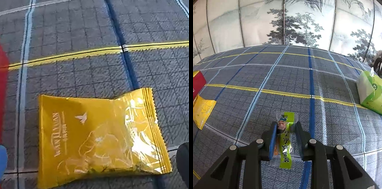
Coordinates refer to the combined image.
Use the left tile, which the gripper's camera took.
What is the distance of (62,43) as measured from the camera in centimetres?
21.1

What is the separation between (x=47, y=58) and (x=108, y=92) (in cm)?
7.4

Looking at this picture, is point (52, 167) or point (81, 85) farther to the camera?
point (81, 85)

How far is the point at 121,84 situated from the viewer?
181 millimetres

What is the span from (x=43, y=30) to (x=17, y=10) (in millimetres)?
69

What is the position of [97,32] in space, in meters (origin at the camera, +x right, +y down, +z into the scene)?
(0.004, -0.068, 0.218)

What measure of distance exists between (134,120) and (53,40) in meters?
0.13

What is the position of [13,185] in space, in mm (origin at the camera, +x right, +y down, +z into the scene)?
(-62, 71, 138)

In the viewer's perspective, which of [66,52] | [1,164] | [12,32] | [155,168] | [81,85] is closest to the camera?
[1,164]

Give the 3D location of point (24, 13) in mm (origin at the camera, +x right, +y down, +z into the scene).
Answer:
(-95, -108, 247)

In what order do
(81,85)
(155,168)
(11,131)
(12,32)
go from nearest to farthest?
1. (155,168)
2. (11,131)
3. (81,85)
4. (12,32)

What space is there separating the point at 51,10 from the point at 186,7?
18.3 centimetres

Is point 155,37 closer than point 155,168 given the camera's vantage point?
No

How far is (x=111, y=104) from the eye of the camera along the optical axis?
0.495 ft

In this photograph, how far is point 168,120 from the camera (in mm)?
161

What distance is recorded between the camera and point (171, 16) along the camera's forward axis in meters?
0.23

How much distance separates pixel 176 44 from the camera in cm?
20.5

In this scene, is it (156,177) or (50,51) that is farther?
(50,51)

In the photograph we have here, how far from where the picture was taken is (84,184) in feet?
0.45

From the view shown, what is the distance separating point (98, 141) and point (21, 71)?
0.11 meters

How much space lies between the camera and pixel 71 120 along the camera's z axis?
0.15m

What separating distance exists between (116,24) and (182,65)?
8.9cm

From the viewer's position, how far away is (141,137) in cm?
14.5
